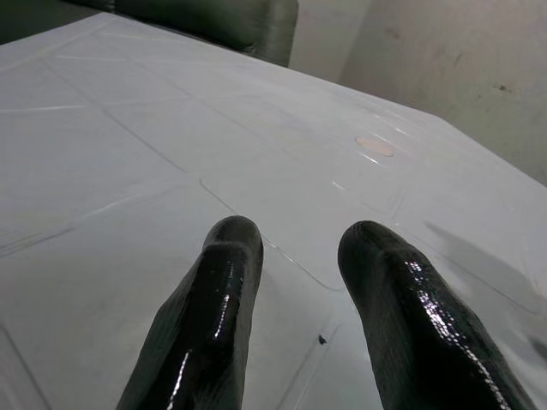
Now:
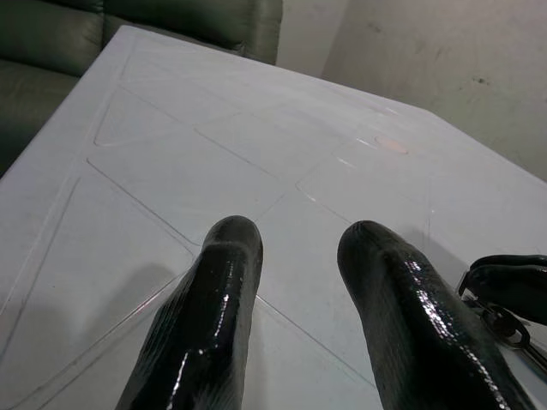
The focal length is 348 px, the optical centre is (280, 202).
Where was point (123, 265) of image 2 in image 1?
out of view
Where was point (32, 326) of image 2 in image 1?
out of view
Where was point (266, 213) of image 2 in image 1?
[138, 205]
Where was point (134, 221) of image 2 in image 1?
out of view
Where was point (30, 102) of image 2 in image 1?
hidden
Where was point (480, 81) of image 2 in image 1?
[501, 88]
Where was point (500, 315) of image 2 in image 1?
hidden
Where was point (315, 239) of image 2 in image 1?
[189, 243]
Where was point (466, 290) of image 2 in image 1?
hidden
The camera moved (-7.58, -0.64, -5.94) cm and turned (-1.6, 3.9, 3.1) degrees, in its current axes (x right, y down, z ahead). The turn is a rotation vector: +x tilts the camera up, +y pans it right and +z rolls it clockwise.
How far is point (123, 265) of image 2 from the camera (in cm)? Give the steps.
Match in image 1: out of view, so can't triangulate
Depth by eye ≈ 15.6 cm
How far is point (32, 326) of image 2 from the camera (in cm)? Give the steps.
Match in image 1: out of view, so can't triangulate
Depth by eye ≈ 11.8 cm
